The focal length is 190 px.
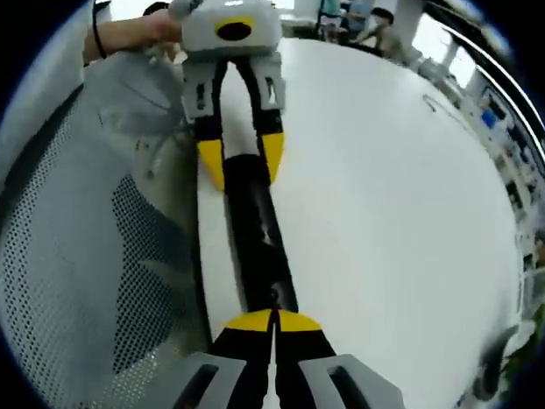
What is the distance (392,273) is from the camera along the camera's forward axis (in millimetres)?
149

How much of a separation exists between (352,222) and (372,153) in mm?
114

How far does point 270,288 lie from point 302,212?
0.078 metres

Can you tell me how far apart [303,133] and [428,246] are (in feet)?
0.697

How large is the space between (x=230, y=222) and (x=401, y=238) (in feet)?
0.597

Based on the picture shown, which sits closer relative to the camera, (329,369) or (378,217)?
(329,369)

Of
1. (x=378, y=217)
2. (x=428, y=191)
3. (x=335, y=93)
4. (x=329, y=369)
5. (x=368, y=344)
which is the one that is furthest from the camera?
(x=335, y=93)

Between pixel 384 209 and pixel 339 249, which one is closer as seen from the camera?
pixel 339 249

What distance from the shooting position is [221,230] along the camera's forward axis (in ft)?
0.523

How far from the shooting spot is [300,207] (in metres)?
0.175

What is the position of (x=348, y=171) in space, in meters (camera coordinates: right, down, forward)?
(0.087, -0.039, 0.199)

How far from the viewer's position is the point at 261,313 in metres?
0.095

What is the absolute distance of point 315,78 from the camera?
0.313m

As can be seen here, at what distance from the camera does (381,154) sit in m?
0.219

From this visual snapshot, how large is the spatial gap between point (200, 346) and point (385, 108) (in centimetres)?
47.2

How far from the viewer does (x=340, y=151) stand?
0.213 metres

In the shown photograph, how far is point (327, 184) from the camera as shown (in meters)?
0.189

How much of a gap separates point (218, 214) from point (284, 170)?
0.266ft

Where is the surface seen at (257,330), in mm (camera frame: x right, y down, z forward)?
(-7, 59, 72)

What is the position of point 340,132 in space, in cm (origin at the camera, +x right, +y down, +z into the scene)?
(9.3, -10.0, 23.0)

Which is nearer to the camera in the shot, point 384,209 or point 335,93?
point 384,209

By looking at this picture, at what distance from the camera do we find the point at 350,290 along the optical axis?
0.142 metres

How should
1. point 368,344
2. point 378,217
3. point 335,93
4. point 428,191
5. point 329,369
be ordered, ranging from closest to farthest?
1. point 329,369
2. point 368,344
3. point 378,217
4. point 428,191
5. point 335,93
